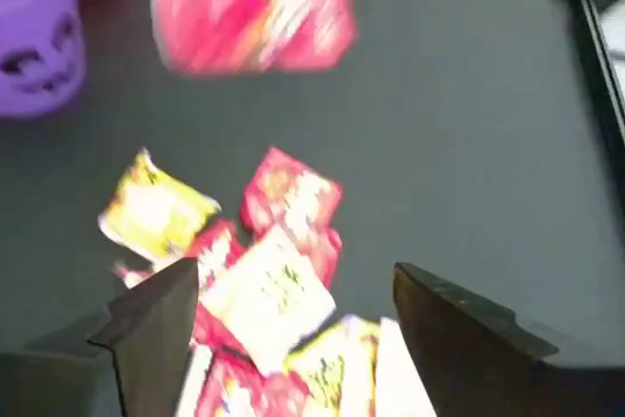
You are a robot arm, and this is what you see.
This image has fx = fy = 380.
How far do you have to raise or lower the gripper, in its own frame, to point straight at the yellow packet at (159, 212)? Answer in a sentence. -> The up/down move of the end effector in its own frame that lines it up with the yellow packet at (159, 212) is 1.9 in down.
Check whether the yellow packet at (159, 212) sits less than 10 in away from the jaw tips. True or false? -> true
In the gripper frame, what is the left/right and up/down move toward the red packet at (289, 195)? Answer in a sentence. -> The in-plane displacement from the gripper axis to the red packet at (289, 195) amounts to 0.4 in right and 1.9 in down.
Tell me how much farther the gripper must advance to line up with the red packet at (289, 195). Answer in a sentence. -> Moving straight along its axis, the tool tip reaches the level of the red packet at (289, 195) after 8.4 in.
